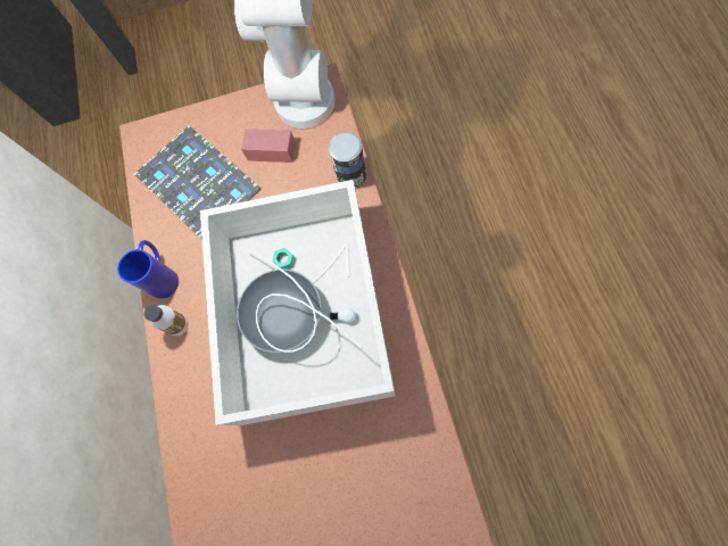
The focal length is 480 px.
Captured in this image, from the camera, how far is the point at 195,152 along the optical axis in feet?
3.60

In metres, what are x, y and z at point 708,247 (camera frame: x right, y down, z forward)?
(1.342, -0.100, 1.870)

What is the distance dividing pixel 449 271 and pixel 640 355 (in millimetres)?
760

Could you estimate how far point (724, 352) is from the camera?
1744mm

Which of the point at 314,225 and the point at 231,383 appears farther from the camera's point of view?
the point at 314,225

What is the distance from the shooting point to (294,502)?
85.8 cm

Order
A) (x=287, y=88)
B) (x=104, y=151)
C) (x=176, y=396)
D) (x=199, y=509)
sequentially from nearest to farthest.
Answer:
1. (x=199, y=509)
2. (x=176, y=396)
3. (x=287, y=88)
4. (x=104, y=151)

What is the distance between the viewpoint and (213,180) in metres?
1.07

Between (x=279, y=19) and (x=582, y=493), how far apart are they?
66.81 inches

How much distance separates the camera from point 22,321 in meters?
0.99

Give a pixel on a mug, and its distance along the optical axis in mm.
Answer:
(155, 279), 927 mm

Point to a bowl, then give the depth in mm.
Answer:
(278, 312), 961 mm

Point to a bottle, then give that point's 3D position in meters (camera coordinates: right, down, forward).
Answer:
(166, 320), at (-0.371, 0.089, 0.902)

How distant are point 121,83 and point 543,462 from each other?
8.339 ft

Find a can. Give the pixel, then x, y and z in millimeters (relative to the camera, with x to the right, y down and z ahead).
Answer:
(348, 158), at (-30, -222, 932)

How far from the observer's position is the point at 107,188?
220.0 cm

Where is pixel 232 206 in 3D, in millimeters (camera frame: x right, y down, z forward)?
(-253, -128, 922)

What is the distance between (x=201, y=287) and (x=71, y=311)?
15.78 inches

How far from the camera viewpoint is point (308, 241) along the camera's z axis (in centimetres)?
101.3

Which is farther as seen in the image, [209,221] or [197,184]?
[197,184]

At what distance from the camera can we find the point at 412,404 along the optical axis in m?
0.89
